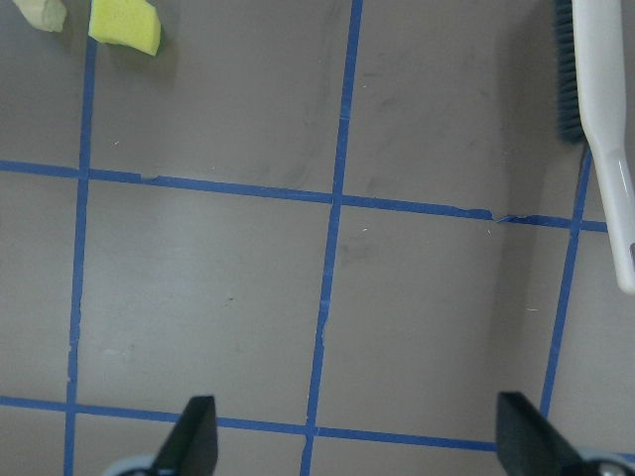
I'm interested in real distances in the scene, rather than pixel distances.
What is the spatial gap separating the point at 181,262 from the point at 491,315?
314mm

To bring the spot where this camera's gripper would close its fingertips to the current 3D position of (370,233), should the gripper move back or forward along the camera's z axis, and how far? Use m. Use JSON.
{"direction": "forward", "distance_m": 0.291}

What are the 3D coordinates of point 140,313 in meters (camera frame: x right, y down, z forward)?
(-0.182, 0.079, 0.457)

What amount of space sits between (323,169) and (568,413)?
1.169 ft

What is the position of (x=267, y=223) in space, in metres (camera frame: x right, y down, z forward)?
(-0.055, -0.011, 0.448)

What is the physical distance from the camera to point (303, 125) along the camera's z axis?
438 millimetres

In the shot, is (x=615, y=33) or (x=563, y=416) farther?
(x=563, y=416)

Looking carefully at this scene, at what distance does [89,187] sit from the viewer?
443mm

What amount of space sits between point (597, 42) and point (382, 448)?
429 mm

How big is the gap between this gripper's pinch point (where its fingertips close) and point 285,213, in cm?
30.3

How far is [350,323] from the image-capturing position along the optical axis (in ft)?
1.513

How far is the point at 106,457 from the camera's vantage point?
47.4cm

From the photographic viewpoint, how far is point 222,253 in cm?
45.1

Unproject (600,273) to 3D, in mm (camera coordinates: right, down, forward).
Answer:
(278, 38, 458)

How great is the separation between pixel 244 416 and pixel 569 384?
335 millimetres

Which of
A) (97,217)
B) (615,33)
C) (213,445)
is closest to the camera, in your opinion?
(213,445)

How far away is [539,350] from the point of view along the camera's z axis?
0.466m

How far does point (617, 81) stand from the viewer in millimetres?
386

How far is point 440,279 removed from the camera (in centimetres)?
45.7

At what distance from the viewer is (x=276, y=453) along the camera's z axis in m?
0.475

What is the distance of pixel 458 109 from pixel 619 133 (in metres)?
0.137

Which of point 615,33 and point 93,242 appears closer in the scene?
point 615,33

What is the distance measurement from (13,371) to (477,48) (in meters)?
0.558

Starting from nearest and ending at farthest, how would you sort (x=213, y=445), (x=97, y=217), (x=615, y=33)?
(x=213, y=445) → (x=615, y=33) → (x=97, y=217)

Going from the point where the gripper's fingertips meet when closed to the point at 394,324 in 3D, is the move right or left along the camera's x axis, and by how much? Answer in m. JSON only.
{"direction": "right", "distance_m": 0.061}

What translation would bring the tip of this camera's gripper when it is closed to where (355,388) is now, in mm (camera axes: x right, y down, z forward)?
(22, 97, 309)
